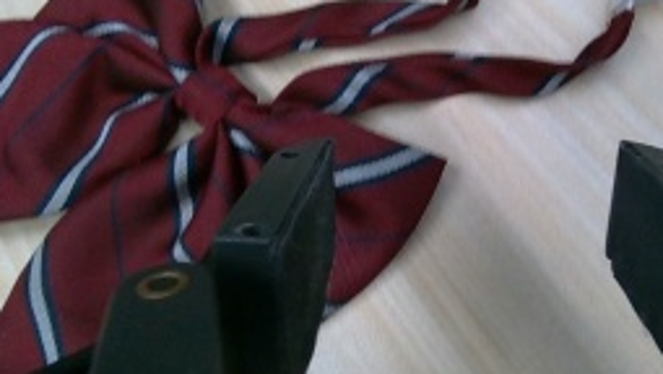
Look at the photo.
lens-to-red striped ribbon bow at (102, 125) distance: 0.17 metres
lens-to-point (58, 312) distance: 0.16 metres
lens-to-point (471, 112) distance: 0.16 metres
